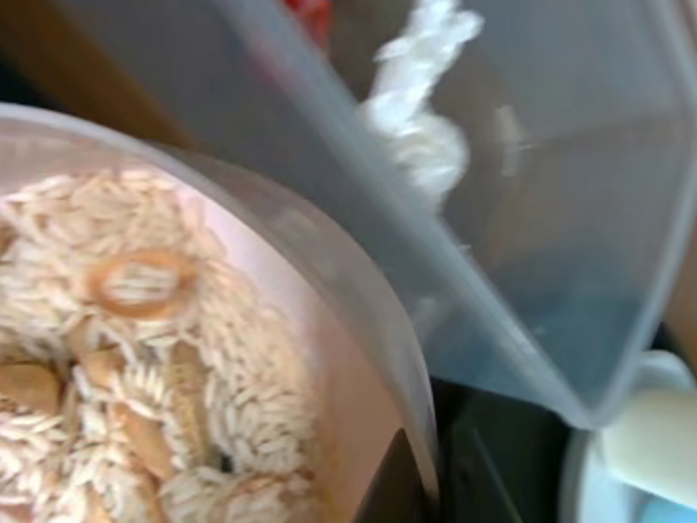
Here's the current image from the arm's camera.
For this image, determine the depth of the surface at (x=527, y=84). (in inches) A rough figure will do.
around 13 in
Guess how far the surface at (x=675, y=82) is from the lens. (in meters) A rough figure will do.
around 0.28 m
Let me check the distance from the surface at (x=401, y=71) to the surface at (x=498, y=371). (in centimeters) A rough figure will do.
around 13 cm
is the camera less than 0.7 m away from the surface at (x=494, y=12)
yes
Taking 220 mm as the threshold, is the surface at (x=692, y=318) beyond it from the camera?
yes
